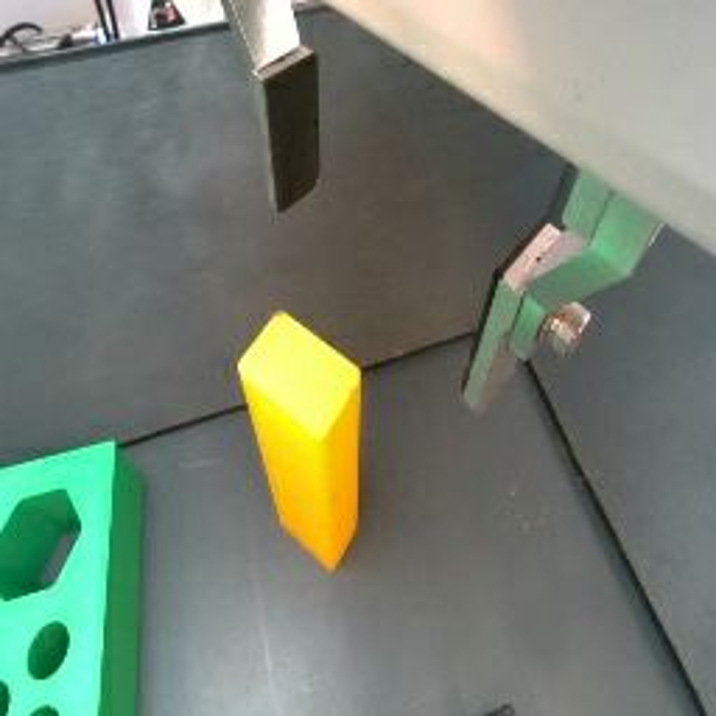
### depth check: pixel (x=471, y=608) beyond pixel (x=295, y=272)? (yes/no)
No

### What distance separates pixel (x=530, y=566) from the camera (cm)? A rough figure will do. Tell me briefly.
Around 31 cm.

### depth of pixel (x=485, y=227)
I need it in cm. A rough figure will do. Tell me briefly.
Close to 38 cm.

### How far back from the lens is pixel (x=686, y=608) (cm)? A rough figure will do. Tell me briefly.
Estimated at 27 cm.

